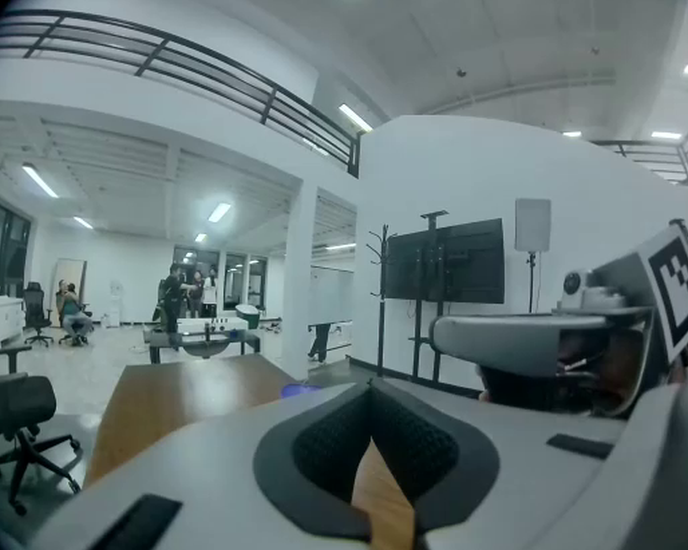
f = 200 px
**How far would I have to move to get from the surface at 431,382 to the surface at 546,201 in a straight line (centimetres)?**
Looks like 199.0 centimetres.

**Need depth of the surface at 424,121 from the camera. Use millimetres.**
2331 millimetres, roughly.

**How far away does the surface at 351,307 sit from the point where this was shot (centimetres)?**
Maybe 357.3 centimetres.

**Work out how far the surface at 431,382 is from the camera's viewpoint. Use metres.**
The surface at 431,382 sits about 1.842 metres away.

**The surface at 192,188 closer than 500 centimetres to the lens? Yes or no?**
Yes

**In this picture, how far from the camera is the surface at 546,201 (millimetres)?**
Depth: 1031 millimetres.

